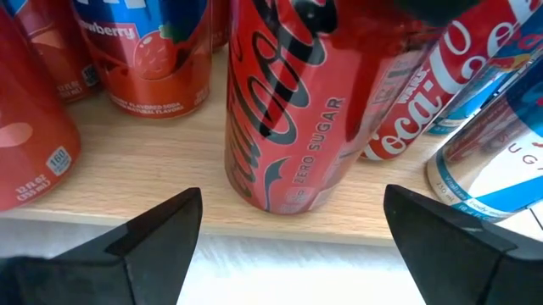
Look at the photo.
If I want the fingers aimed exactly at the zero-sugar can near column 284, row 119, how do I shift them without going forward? To line the gripper up with the zero-sugar can near column 284, row 119, it should move 0.005m to the left and 0.034m up.
